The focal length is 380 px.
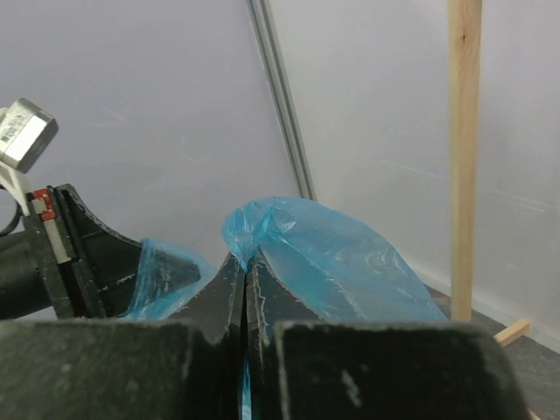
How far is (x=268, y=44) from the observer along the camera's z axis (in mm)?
742

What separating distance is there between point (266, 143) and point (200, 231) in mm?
243

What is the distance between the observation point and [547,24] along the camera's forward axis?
42.3 cm

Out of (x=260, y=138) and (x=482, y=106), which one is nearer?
(x=482, y=106)

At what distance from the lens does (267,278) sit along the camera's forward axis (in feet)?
0.34

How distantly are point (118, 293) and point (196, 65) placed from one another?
536 millimetres

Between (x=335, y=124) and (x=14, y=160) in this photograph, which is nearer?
(x=14, y=160)

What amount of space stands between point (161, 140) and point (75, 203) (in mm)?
469

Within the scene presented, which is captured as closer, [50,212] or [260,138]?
[50,212]

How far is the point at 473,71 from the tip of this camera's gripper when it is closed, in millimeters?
293

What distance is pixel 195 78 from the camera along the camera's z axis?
2.269 feet

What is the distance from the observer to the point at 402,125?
2.094 feet

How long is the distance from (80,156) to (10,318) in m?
0.44

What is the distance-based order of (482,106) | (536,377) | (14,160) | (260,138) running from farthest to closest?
(260,138)
(536,377)
(482,106)
(14,160)

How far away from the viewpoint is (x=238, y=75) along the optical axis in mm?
746

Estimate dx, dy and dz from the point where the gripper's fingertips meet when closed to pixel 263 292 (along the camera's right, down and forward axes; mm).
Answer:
(9, 3, -55)

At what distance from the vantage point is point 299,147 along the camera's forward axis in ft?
2.89

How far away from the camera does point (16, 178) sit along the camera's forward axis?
0.22 metres

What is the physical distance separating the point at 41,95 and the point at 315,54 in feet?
1.53

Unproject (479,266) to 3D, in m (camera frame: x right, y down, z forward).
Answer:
(0.343, 0.097, 0.677)

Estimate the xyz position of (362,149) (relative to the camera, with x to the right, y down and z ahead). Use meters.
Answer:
(0.157, -0.117, 0.740)

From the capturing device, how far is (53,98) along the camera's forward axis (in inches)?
21.99

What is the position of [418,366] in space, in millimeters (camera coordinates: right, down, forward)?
(11, 13, 31)

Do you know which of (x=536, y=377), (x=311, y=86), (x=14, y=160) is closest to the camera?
(x=14, y=160)

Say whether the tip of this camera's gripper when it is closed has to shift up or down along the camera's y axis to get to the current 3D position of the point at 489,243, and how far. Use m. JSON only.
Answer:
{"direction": "down", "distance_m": 0.037}

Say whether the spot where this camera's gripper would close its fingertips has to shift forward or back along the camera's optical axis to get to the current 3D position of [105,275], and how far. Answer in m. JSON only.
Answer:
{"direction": "forward", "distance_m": 0.108}
